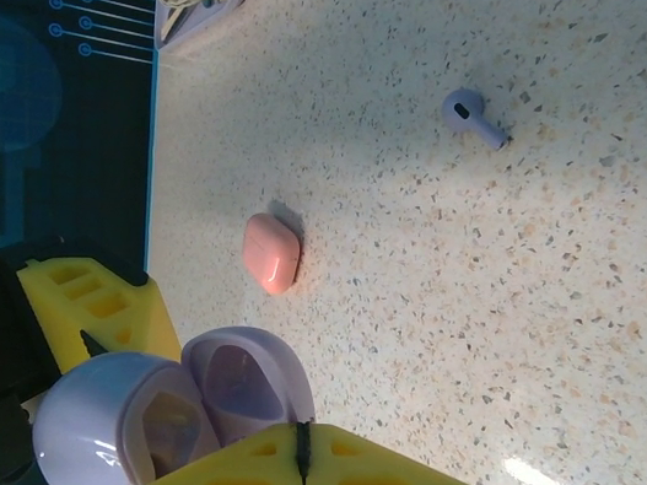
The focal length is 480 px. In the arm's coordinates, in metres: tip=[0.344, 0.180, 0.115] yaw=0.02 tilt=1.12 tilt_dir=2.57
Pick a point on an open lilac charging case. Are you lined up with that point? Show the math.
Open lilac charging case: at (237, 383)
Spot straight below the gripper: (609, 392)
Offset right in the picture ≈ -0.012 m
Offset up in the picture ≈ 0.012 m
Picture right, in the arm's axes = (cos(yaw), sin(yaw)) = (cos(0.02), sin(0.02)) = (1.000, 0.020)
Picture up, in the arm's axes = (-sin(yaw), cos(yaw)) = (-0.020, 1.000)
Move = offset right × picture right + offset up × picture up = -0.012 × (1.000, 0.020) + 0.012 × (-0.020, 1.000) = (-0.012, 0.012) m
New position = tip + move = (0.344, 0.180) + (-0.012, 0.012) = (0.332, 0.192) m
Distance to move = √((-0.012)² + 0.012²) = 0.017 m
Lined up (within 0.02 m)? 0.017 < 0.02, so yes
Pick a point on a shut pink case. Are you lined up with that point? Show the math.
Shut pink case: at (274, 252)
Spot straight below the gripper: (609, 392)
Offset right in the picture ≈ -0.192 m
Offset up in the picture ≈ 0.061 m
Picture right, in the arm's axes = (cos(yaw), sin(yaw)) = (cos(0.02), sin(0.02)) = (1.000, 0.020)
Picture up, in the arm's axes = (-sin(yaw), cos(yaw)) = (-0.020, 1.000)
Move = offset right × picture right + offset up × picture up = -0.192 × (1.000, 0.020) + 0.061 × (-0.020, 1.000) = (-0.193, 0.057) m
New position = tip + move = (0.344, 0.180) + (-0.193, 0.057) = (0.151, 0.237) m
Distance to move = √((-0.193)² + 0.057²) = 0.201 m
Lined up (within 0.02 m)? 0.201 ≥ 0.02, so no
